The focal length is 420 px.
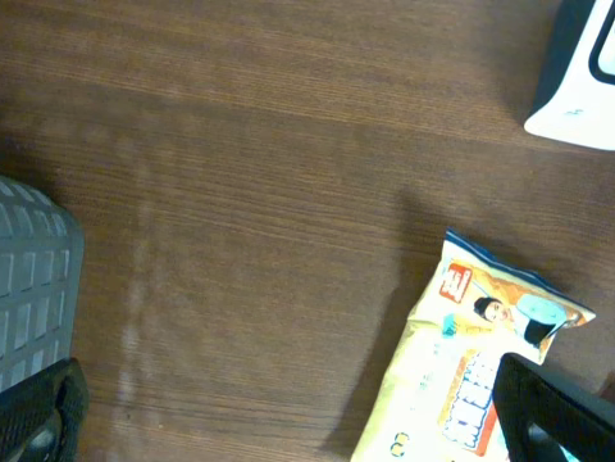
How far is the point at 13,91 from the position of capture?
353 mm

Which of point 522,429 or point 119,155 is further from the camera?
point 119,155

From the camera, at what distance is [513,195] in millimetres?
348

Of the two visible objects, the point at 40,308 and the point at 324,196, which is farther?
the point at 324,196

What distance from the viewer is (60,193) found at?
1.154ft

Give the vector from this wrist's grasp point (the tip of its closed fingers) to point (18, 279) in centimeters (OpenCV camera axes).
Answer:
(-17.0, -0.5, 14.7)

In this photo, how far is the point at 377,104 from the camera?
34.9cm

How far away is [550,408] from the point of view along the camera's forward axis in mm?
77

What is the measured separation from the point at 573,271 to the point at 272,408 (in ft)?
0.90

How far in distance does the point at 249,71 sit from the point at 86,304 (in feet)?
0.80

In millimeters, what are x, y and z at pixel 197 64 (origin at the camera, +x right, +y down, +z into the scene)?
(-94, -141, 351)

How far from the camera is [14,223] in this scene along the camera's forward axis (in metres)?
0.23

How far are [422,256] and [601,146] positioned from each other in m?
0.17

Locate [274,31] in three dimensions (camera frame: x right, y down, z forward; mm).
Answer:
(-28, -168, 350)

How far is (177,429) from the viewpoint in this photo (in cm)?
34.9

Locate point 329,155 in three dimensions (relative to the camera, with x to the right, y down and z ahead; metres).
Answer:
(0.018, -0.063, 0.350)

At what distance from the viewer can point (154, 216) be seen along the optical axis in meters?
0.35

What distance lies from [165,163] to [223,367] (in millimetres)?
180

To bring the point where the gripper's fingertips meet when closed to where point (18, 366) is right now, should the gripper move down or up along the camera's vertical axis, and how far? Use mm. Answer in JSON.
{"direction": "down", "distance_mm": 51}

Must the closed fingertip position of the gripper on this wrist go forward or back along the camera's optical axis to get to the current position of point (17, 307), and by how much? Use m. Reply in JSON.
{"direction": "forward", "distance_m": 0.149}

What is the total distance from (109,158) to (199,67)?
0.11 metres

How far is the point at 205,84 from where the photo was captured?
35.1 cm

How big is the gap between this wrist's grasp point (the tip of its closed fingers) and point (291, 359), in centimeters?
26.5

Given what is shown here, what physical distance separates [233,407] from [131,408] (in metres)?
0.09

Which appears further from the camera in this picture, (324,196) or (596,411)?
(324,196)

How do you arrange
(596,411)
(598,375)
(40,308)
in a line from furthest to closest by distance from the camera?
(598,375)
(40,308)
(596,411)

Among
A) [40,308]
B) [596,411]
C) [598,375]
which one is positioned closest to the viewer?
[596,411]
